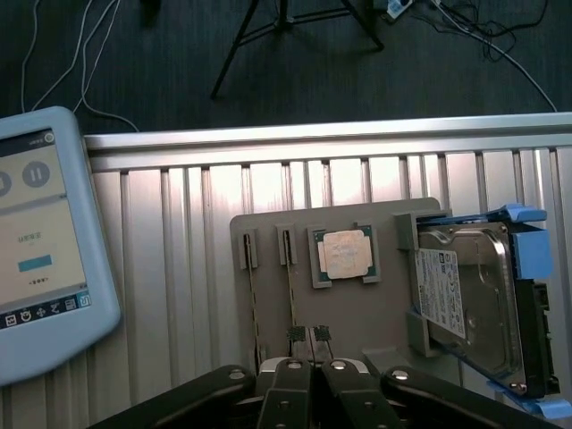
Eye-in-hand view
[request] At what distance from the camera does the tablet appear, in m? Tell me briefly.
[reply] About 0.309 m from the camera.
